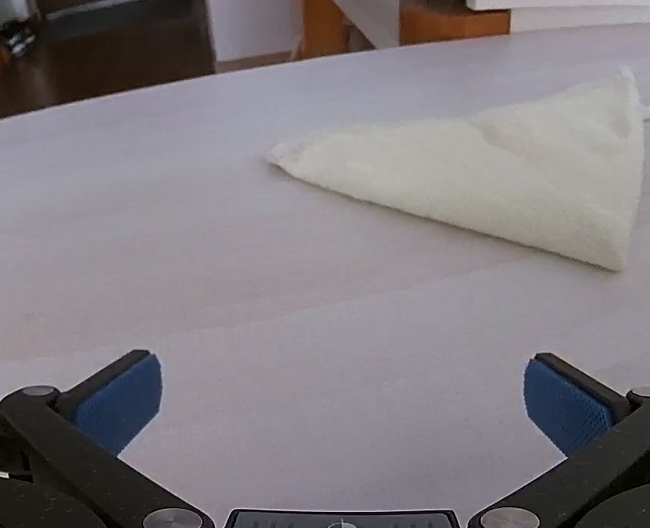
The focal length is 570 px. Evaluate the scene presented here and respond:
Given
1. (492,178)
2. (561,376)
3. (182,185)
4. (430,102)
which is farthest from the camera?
(430,102)

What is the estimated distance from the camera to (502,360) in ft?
0.670

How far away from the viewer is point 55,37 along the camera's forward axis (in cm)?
266.5

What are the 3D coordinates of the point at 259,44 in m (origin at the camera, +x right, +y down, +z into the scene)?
(-0.236, -0.769, 1.906)

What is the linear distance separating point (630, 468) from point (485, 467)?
0.109m

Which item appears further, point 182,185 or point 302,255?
point 182,185

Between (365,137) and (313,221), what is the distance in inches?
2.19

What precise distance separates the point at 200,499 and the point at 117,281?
120 mm

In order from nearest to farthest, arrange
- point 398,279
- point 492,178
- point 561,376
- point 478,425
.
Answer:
point 561,376
point 478,425
point 398,279
point 492,178

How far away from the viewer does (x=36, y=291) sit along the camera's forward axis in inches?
9.85

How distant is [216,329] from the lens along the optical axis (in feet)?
0.747

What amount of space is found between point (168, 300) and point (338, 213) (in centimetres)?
9.4

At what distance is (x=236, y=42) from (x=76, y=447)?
6.578 ft

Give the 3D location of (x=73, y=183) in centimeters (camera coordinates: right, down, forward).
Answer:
(-15.4, -4.7, 32.3)

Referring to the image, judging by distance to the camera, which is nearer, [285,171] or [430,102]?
[285,171]

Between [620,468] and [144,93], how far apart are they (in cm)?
42.7

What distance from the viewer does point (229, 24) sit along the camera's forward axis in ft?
6.046

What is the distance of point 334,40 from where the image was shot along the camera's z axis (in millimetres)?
1088

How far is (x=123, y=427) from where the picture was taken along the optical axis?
11.7 centimetres

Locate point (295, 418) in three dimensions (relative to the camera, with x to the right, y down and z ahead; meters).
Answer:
(-0.010, 0.054, 0.193)

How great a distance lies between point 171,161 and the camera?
0.333 meters

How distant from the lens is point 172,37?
2.395m

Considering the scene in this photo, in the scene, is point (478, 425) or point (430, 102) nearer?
point (478, 425)
